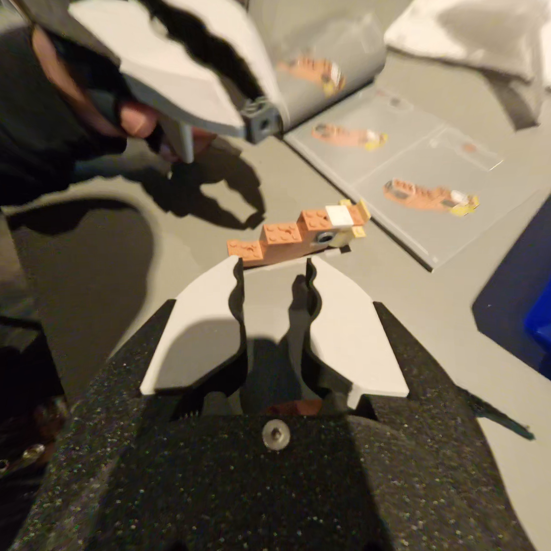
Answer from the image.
- Along the viewing direction, how far away is the printed instruction sheet at (417,167), in inches?
= 8
- Using depth, how far is the white tile at (338,215) from the printed instruction sheet at (417,167), in inches?
= 4
- how about the white tile at (338,215), is it farther than 4 in from the camera
Reply YES or NO.
= YES
